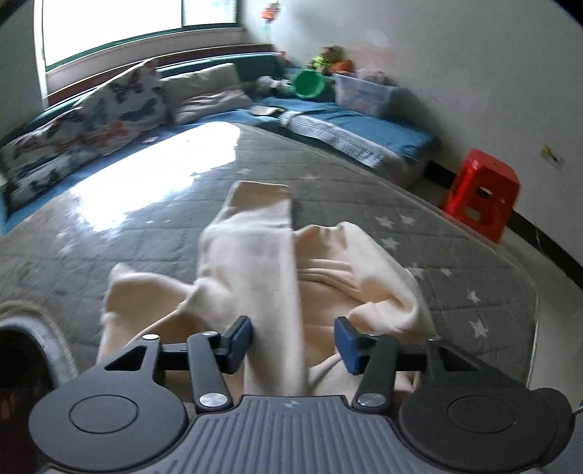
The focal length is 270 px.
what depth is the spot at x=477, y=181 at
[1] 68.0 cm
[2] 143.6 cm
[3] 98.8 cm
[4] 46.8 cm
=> 3
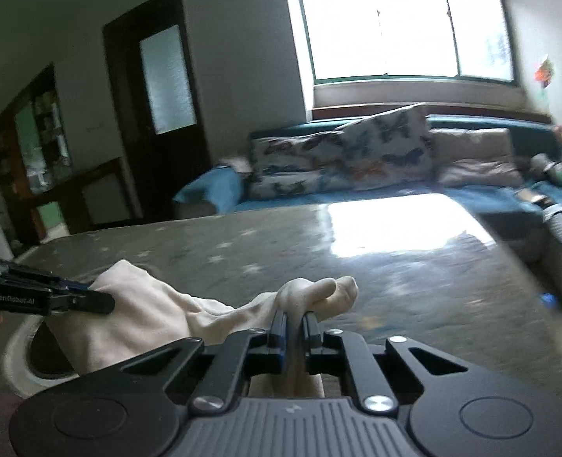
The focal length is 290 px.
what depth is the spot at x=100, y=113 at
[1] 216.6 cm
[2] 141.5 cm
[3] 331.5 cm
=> 1
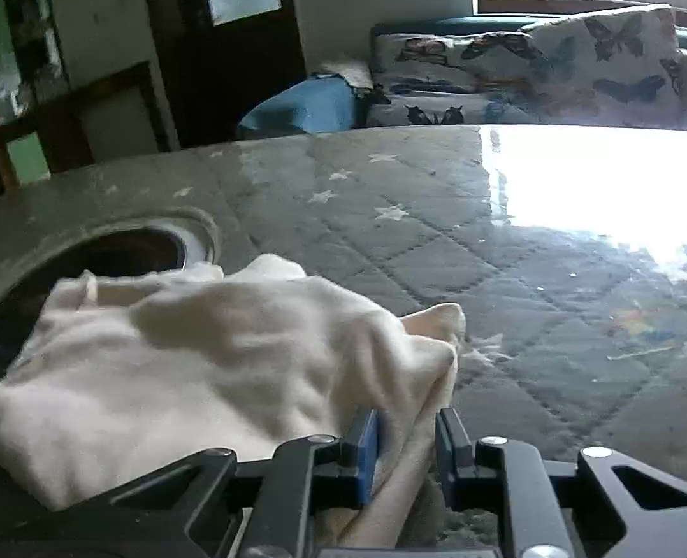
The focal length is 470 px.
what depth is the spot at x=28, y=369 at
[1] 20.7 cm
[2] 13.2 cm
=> 1
